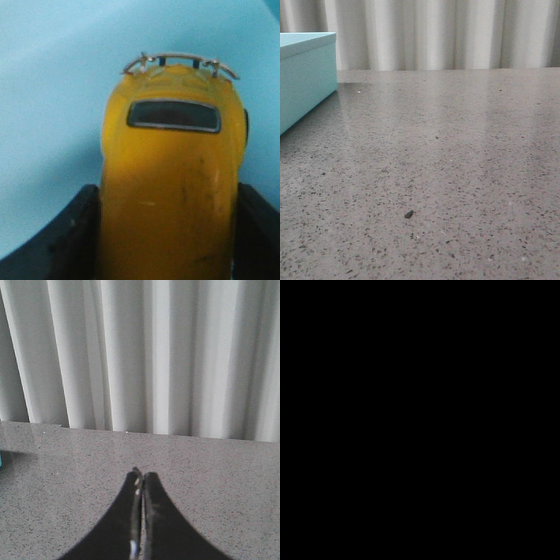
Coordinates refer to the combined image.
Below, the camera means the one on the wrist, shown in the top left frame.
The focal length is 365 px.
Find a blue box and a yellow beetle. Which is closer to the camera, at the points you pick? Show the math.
Blue box: pixel (17, 111), depth: about 18.1 cm
Yellow beetle: pixel (169, 194), depth: about 9.1 cm
Comparison: 9.1 < 18.1
Answer: yellow beetle
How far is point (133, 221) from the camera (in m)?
0.09
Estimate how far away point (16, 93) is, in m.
0.18
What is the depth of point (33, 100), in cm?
18.1
